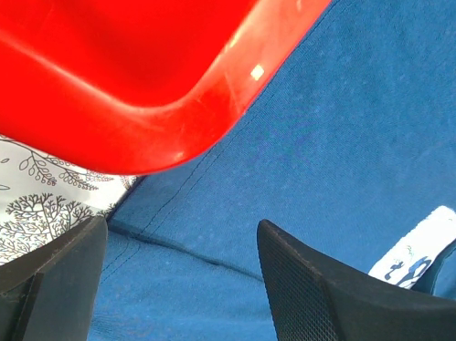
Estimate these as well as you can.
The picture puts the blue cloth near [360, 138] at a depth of 211 mm.
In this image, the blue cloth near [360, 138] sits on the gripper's right.
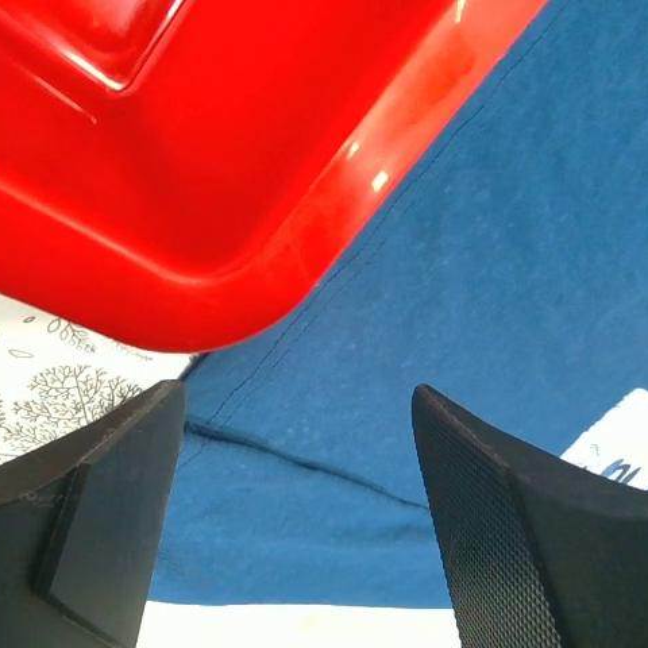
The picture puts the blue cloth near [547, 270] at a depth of 225 mm.
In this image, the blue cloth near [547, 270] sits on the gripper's right.
